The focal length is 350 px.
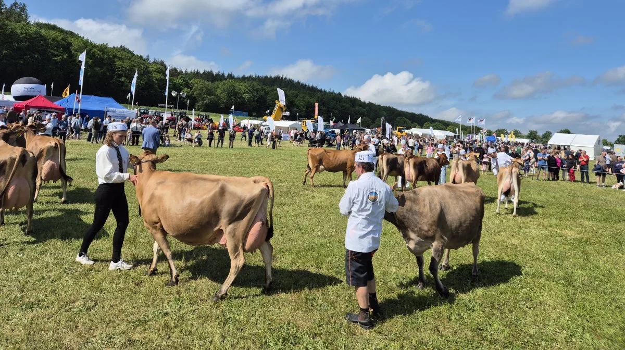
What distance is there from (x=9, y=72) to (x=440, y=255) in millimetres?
89310

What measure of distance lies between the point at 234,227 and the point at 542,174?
2528cm

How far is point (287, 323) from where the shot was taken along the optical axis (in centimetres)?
426

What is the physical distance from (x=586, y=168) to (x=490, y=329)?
21.9 metres

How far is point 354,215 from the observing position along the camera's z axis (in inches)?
163

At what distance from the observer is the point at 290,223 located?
8.54 meters

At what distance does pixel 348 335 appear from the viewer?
407cm

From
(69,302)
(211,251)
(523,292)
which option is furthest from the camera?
(211,251)

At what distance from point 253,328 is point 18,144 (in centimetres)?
852

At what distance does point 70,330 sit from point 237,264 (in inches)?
75.9

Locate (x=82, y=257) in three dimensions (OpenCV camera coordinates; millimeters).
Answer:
(-3645, 1306, 5590)

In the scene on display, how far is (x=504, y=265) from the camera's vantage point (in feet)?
21.2

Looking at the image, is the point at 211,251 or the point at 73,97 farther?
the point at 73,97

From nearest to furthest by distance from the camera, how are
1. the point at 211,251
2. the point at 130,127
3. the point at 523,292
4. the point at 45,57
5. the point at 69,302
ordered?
the point at 69,302 → the point at 523,292 → the point at 211,251 → the point at 130,127 → the point at 45,57

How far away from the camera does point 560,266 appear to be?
6.48 m

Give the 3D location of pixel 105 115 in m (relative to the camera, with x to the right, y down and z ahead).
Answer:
(-18.73, -5.41, 32.06)

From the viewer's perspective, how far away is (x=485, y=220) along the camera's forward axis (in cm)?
988

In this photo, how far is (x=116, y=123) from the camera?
17.7 ft

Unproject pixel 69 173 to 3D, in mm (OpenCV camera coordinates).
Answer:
(-8802, -66, 12805)

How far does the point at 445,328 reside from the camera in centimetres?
429

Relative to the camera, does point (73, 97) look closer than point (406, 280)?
No

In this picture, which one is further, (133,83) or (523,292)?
(133,83)

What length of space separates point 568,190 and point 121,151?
18.6 meters
